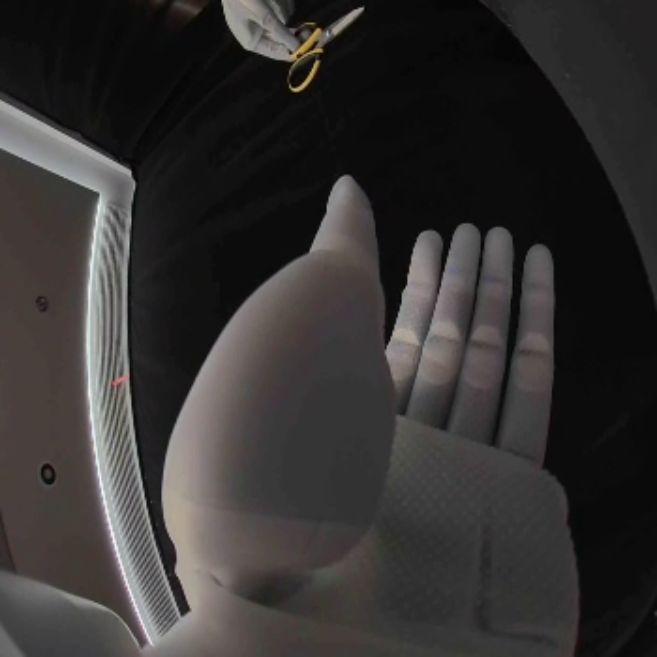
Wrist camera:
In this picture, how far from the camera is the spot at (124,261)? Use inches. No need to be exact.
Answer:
Around 46 in.
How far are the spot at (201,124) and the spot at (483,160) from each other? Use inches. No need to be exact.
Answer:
Around 44 in.
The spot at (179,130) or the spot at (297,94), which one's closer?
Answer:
The spot at (297,94).
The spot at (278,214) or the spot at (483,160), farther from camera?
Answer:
The spot at (278,214).
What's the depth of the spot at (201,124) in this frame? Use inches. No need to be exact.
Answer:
Around 36 in.
